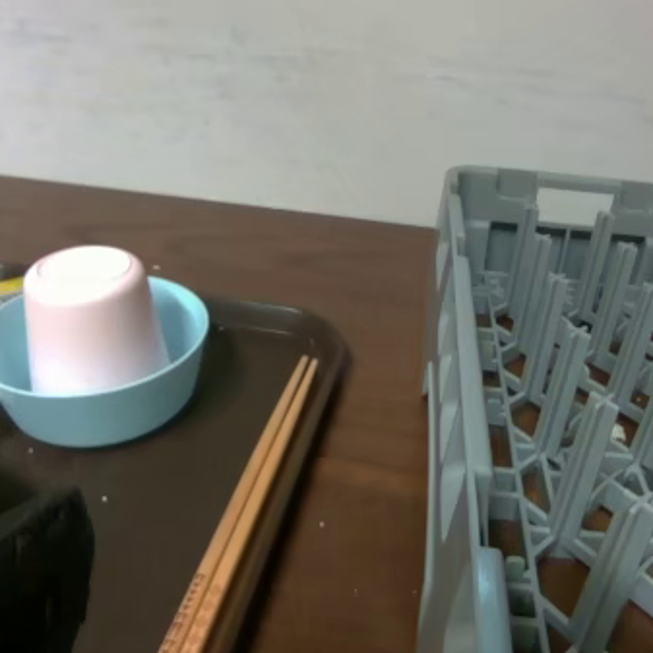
(1) what depth is the small light blue bowl seen at (x=92, y=419) at
Use inches. Round it.
Solution: 12
(2) You're trying to reach the small light blue bowl seen at (x=92, y=419). Move left or right?
Solution: left
